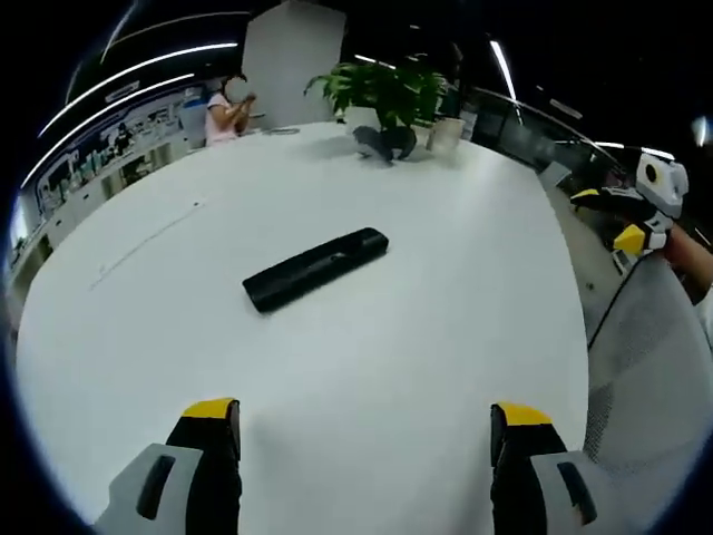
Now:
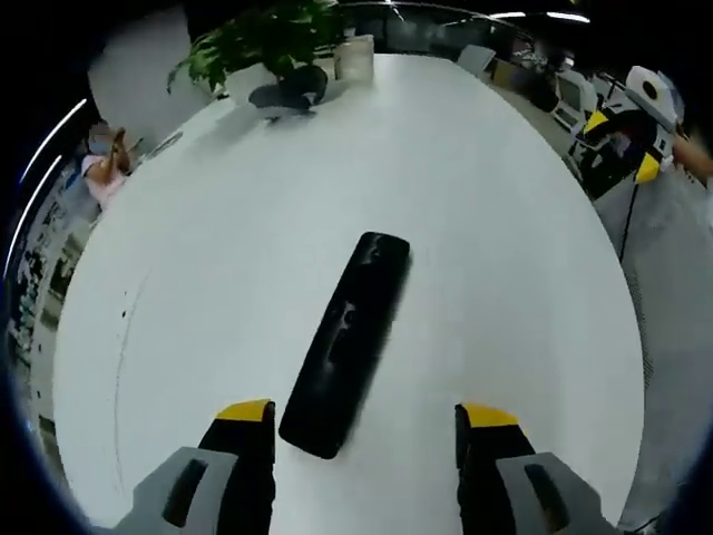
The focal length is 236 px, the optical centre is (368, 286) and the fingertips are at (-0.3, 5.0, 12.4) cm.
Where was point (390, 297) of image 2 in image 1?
[356, 262]
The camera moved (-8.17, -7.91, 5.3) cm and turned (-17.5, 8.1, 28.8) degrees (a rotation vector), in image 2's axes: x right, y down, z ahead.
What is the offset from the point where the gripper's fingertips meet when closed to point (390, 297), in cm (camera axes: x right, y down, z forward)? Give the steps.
Same point in image 1: (356, 262)
Lens distortion: small
Corrected for the turn = (356, 262) rotated by (17.5, -8.1, -28.8) degrees = (291, 205)
Parallax in x = 291 − 390 = -99 px
Pixels from centre = 291 − 368 = -77 px
Depth = (focal length × move right − pixels from centre × move ahead) / parallax = (236 × (-8.17) − (-77) × 5.3) / (-99) = (-1928.12 − (-408.1)) / (-99) = -1520.02 / (-99) = 15.4 cm
Right of the camera = (x − centre x) × depth / focal length = (390 − 368) × 15.4 / 236 = 1.4 cm
Down from the camera = (y − centre y) × depth / focal length = (297 − 286) × 15.4 / 236 = 0.7 cm
From the fingertips = (right, down, depth) − fingertips = (1.4, 0.7, 15.4) − (-0.3, 5.0, 12.4) = (1.7, -4.3, 3.0) cm
Between the fingers? no
